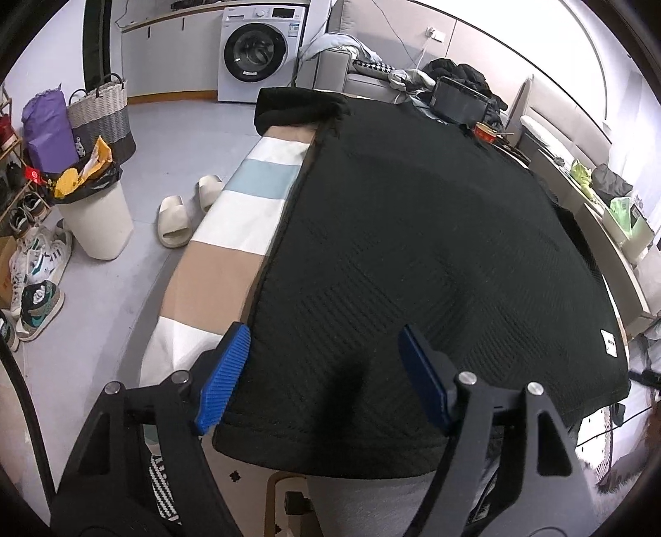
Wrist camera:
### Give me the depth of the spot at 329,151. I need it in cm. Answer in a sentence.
The camera is separated from the spot at 329,151 by 30.6 centimeters.

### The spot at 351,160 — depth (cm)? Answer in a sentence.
Looking through the camera, the spot at 351,160 is about 30.6 centimeters away.

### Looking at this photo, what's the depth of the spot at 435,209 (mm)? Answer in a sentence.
From the lens, the spot at 435,209 is about 276 millimeters away.

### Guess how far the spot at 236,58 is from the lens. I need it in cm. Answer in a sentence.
The camera sees the spot at 236,58 at a depth of 144.8 centimeters.

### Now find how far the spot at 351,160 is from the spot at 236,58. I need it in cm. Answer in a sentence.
The real-world distance between the spot at 236,58 and the spot at 351,160 is approximately 200.9 centimeters.

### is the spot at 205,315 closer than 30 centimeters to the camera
yes

